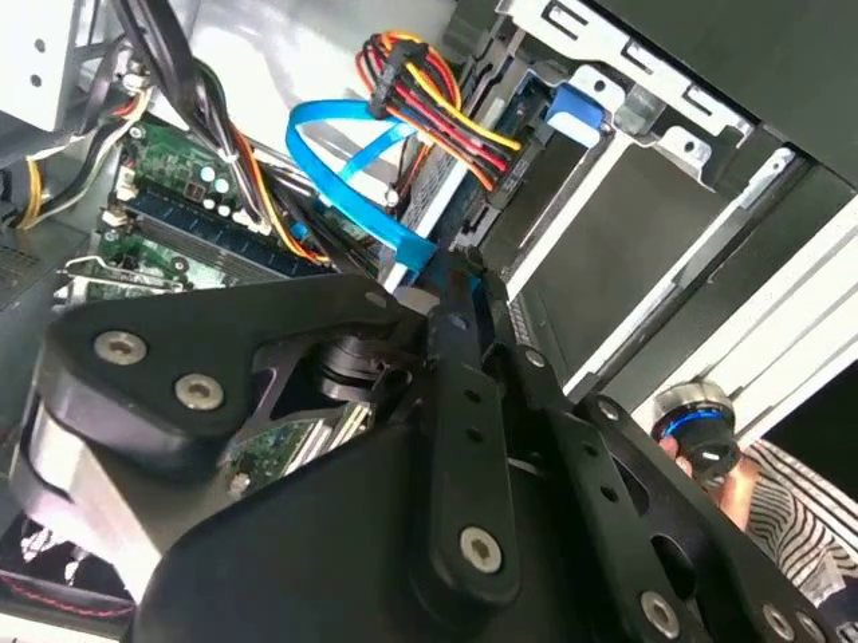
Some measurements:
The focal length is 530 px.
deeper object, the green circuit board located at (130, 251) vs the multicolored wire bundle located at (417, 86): The green circuit board
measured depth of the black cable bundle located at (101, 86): 0.22 meters
